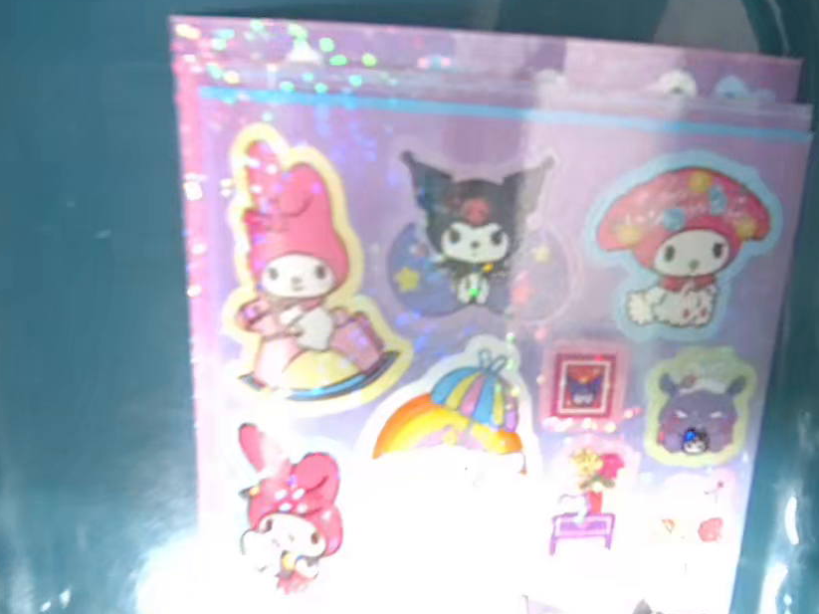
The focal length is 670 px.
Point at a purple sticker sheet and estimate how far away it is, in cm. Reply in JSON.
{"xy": [493, 222], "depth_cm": 9.8}
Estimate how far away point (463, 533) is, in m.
0.112
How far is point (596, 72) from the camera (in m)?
0.094
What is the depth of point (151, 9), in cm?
9.2
